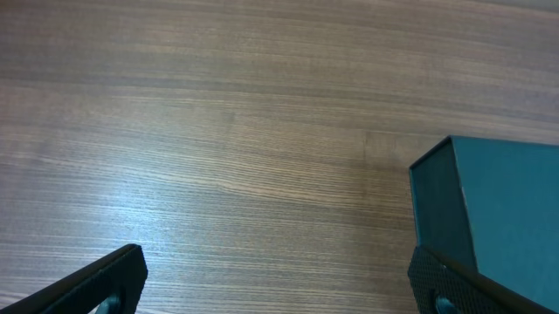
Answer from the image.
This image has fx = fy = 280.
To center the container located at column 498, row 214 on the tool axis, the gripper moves 18 centimetres right and 7 centimetres down.
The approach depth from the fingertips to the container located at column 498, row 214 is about 12 centimetres.
